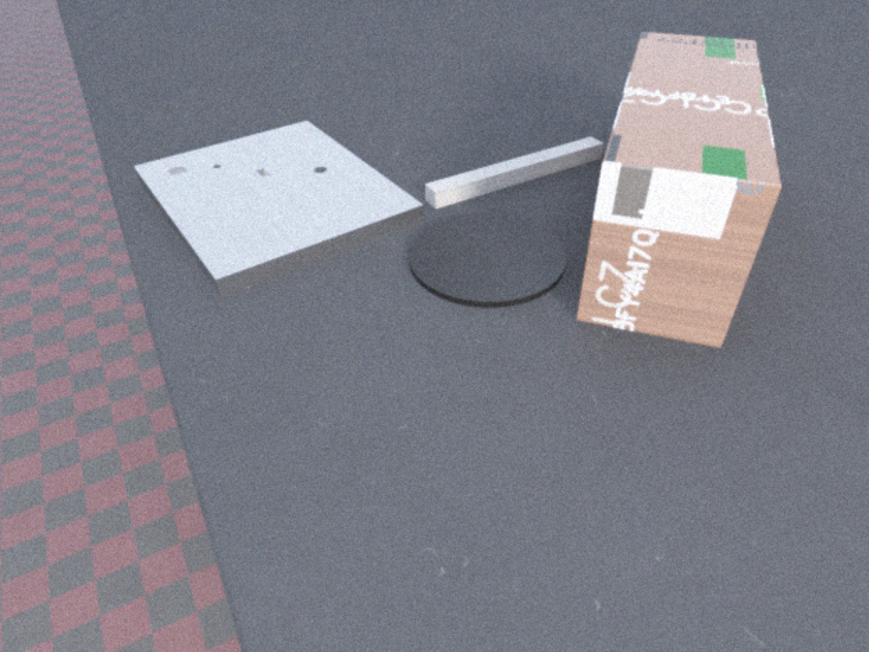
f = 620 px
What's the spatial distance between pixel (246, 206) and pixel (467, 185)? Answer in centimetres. 13.8
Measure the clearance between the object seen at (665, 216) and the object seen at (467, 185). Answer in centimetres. 1.2
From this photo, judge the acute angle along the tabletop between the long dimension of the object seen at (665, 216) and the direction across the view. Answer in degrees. 71
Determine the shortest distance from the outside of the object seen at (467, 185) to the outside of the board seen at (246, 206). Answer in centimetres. 1.5
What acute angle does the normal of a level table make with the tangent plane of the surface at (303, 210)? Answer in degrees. 90
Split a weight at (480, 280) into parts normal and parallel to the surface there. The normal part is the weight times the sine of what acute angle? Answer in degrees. 90
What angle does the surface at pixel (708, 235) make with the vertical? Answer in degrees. 0
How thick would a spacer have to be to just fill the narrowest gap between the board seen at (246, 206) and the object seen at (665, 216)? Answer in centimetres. 10.5
